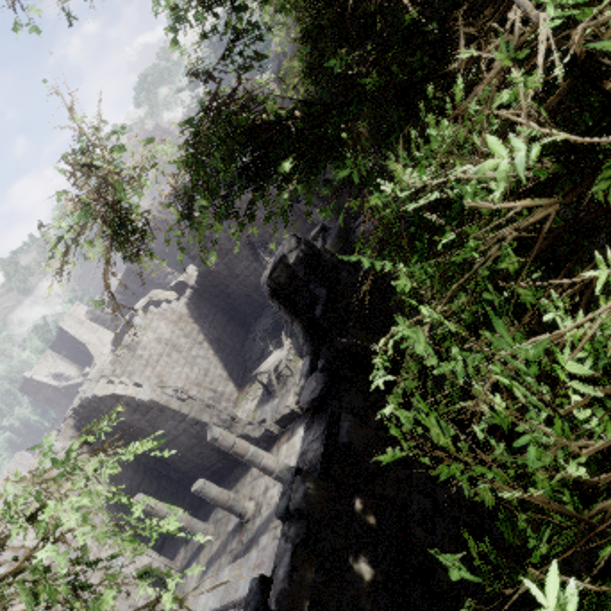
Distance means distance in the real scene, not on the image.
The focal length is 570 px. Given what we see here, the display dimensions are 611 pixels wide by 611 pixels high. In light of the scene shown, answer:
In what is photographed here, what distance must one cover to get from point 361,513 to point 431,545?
109 cm

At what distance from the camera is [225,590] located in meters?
18.8

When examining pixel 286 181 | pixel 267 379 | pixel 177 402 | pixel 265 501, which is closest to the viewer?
pixel 286 181

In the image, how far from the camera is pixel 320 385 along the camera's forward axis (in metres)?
8.07

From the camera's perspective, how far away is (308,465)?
7611mm

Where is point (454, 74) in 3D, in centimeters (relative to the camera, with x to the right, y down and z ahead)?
(67, -106, 251)

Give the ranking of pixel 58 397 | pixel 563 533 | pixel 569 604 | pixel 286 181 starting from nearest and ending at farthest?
pixel 569 604
pixel 563 533
pixel 286 181
pixel 58 397

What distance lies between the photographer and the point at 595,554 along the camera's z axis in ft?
30.2

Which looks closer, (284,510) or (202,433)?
(284,510)

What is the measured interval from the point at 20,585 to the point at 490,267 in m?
2.31

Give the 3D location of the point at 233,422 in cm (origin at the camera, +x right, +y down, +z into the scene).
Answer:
(-295, 450, 2342)

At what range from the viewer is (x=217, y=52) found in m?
62.4

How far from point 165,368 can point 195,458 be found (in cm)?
558

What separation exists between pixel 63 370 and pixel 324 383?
4783 centimetres

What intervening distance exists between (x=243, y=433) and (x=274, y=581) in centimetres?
1683

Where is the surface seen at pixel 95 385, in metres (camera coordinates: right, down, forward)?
(-8.76, 3.17, 24.07)

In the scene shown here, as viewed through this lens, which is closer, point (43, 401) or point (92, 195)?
point (92, 195)

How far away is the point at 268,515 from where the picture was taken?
19.7 metres

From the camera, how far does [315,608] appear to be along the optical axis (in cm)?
639

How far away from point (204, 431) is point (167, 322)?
28.6 feet

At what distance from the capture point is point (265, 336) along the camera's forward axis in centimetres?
3019

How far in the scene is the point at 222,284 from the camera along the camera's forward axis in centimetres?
3172

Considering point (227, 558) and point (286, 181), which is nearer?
point (286, 181)
